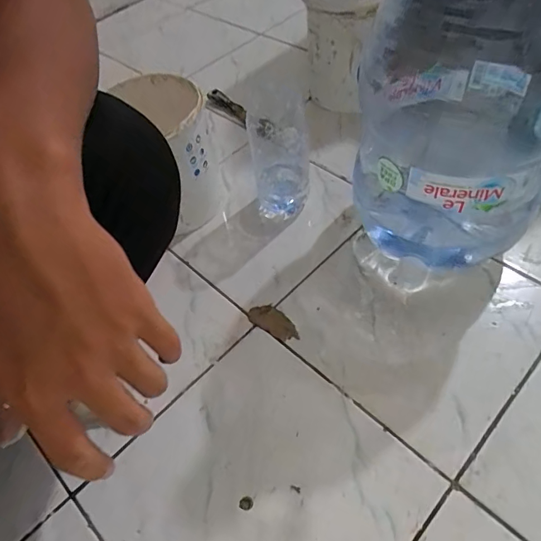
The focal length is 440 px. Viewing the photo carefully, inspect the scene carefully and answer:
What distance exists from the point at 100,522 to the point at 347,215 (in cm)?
55.0

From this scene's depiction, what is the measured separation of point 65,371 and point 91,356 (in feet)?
0.043

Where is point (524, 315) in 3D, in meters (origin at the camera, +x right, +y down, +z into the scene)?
(0.337, 0.059, 0.588)

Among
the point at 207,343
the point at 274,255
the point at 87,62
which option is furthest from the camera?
the point at 274,255

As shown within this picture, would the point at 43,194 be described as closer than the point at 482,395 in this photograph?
Yes

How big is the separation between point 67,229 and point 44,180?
0.023m

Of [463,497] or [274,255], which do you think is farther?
[274,255]

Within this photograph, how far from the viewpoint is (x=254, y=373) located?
577 mm

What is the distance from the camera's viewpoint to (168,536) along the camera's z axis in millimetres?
472

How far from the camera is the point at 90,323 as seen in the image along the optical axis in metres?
0.208

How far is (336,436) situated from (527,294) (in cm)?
33.5

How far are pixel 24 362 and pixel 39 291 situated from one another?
0.034m

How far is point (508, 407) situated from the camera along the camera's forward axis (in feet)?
1.711

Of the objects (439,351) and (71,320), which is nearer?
(71,320)

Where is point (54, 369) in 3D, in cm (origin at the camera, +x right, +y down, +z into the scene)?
(-10.0, 4.6, 20.6)

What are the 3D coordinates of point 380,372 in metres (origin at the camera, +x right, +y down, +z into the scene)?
(0.138, 0.129, 0.558)

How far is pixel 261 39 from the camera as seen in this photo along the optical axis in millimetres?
1313

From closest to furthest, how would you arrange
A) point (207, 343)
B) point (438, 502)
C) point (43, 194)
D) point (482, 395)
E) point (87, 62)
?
point (43, 194)
point (87, 62)
point (438, 502)
point (482, 395)
point (207, 343)

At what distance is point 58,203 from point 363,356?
0.455 meters

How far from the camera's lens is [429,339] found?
57.7 cm

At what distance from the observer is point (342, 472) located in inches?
19.37

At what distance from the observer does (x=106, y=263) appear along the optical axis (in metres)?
0.215

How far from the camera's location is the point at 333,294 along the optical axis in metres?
0.641
